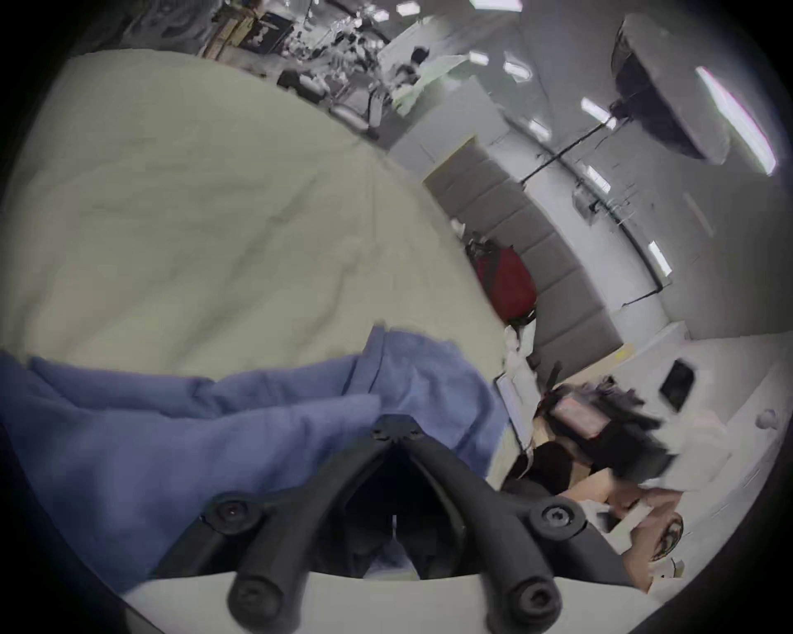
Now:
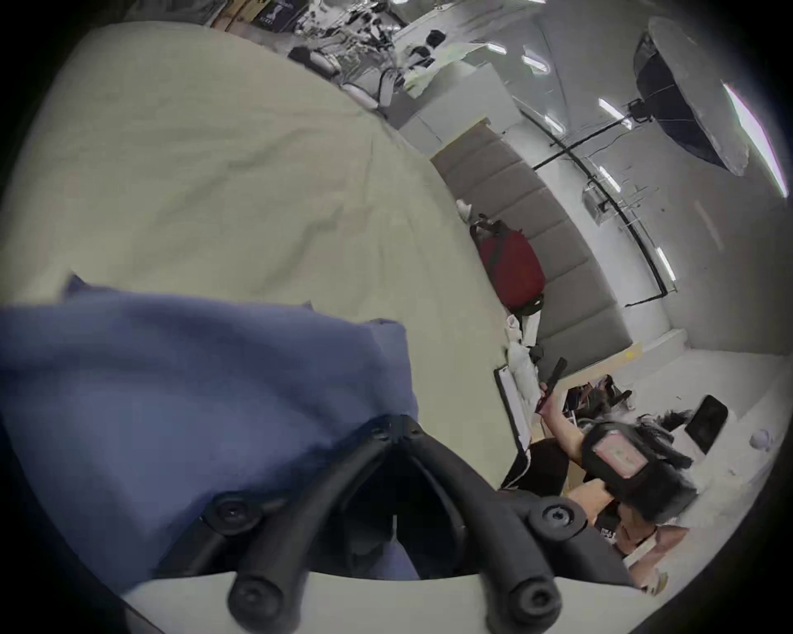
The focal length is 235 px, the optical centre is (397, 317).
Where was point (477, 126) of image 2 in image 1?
[467, 144]
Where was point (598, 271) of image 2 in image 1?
[587, 278]
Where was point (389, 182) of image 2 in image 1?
[389, 214]
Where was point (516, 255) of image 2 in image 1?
[508, 270]
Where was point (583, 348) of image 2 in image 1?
[578, 352]
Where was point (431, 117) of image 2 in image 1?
[422, 136]
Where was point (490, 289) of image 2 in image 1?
[486, 303]
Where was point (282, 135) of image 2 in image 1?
[299, 181]
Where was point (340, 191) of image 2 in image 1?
[352, 231]
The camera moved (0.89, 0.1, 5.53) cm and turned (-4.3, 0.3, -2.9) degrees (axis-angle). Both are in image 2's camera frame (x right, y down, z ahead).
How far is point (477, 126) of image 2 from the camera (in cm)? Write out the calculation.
Match in image 1: (467, 144)
Lens distortion: too large to triangulate
Estimated depth: about 82.1 cm
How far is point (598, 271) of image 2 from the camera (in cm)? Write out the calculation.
Match in image 1: (587, 278)
Lens distortion: too large to triangulate
Estimated depth: about 57.6 cm
